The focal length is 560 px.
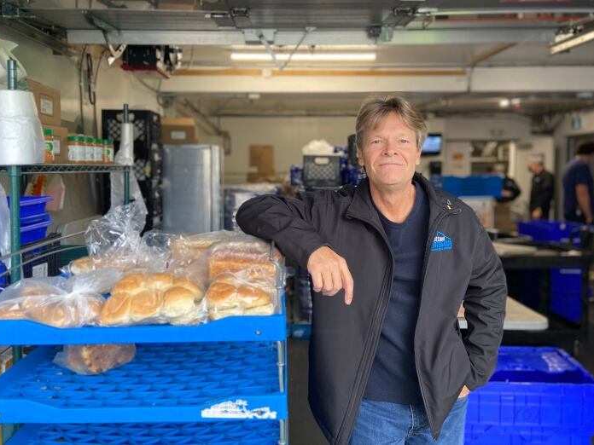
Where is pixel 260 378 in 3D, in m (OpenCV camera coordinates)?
(-0.10, 0.43, 1.56)

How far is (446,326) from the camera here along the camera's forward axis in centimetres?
157

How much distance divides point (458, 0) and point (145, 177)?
9.82ft

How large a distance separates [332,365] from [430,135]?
1099 centimetres

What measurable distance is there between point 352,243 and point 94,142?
186 centimetres

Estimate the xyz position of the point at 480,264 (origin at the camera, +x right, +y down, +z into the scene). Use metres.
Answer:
(0.54, 0.12, 1.67)

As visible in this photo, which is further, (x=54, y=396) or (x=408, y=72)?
(x=408, y=72)

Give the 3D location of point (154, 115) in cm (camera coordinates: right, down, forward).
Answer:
(-125, -94, 491)

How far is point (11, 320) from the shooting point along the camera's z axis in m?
1.30

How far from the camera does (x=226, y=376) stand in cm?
157

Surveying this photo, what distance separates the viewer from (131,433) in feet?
5.30

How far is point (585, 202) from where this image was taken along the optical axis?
25.0ft

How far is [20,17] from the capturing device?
9.56 feet

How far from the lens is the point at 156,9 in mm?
2865

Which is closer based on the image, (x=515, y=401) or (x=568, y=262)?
(x=515, y=401)

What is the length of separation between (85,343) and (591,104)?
11.4m

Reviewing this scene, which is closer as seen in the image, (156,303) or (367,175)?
(156,303)

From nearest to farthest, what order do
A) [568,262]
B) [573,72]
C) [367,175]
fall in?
1. [367,175]
2. [568,262]
3. [573,72]

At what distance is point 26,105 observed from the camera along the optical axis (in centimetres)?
179

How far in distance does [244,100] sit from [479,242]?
32.0ft

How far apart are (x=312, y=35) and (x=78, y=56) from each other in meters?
1.85

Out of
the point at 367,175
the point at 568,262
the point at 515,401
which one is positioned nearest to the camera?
the point at 367,175

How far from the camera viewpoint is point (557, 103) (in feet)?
37.4
